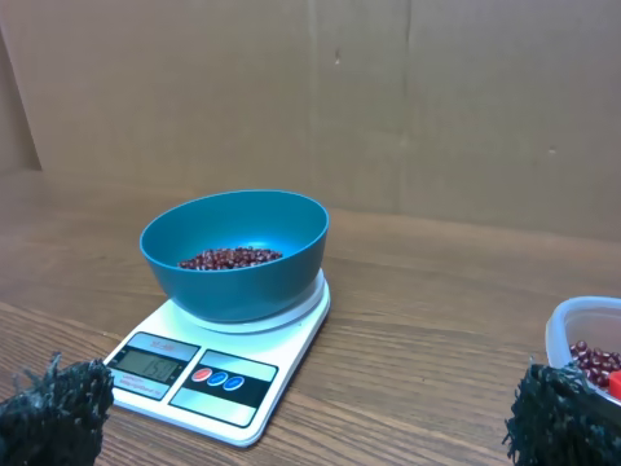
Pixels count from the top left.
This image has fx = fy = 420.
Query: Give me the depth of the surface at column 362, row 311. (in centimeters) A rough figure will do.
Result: 42 centimeters
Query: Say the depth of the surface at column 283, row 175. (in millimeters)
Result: 702 millimeters
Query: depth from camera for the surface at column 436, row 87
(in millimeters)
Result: 553 millimeters
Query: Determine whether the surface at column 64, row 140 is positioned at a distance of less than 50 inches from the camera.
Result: yes
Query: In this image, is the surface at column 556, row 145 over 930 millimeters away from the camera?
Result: no
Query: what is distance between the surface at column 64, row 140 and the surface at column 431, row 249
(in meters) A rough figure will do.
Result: 0.79 meters
